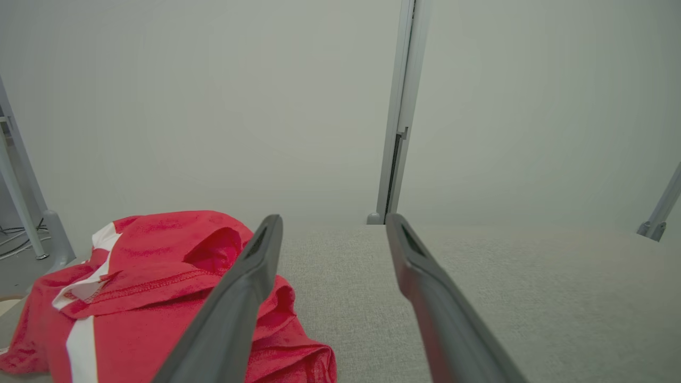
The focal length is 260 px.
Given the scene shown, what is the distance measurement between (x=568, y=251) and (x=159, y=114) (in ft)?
2.903

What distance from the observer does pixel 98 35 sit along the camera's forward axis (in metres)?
0.534

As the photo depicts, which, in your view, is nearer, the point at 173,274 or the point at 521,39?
the point at 173,274

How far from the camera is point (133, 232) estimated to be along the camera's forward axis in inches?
10.08

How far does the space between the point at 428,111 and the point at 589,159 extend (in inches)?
21.68

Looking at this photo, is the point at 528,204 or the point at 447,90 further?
the point at 528,204

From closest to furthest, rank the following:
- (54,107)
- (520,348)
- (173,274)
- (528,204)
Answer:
(173,274), (520,348), (54,107), (528,204)

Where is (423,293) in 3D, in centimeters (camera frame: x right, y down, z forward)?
(2.3, 2.5, 7.3)

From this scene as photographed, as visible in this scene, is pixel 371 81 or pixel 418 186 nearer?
pixel 371 81

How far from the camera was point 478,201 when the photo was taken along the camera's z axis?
31.88 inches

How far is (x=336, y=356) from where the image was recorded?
0.727ft

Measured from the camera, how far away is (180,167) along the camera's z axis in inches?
26.70

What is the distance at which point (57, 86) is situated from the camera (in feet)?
1.836

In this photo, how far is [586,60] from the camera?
0.668 meters

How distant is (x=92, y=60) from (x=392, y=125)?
0.726 meters

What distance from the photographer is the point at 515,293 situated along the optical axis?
309 millimetres

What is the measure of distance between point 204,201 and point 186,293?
1.966 feet

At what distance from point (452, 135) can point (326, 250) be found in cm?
55.3

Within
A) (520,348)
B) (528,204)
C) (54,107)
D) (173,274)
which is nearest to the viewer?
(173,274)

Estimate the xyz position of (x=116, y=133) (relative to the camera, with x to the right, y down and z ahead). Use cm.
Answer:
(-55.8, -17.7, 62.1)

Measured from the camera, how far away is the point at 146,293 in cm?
19.0

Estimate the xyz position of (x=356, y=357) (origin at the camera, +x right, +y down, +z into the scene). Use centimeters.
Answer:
(1.2, 13.2, 22.2)

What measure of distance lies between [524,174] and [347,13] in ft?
2.219
